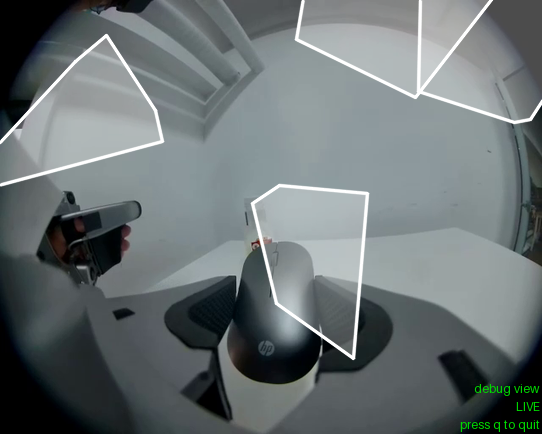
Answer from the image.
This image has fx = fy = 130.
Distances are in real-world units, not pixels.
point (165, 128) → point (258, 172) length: 640 mm
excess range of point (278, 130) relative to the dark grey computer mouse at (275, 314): 572 mm
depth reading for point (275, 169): 684 mm
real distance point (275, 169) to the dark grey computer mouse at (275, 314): 690 mm
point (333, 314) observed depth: 62 mm
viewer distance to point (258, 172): 720 mm
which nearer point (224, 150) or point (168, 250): point (168, 250)
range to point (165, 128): 537 mm
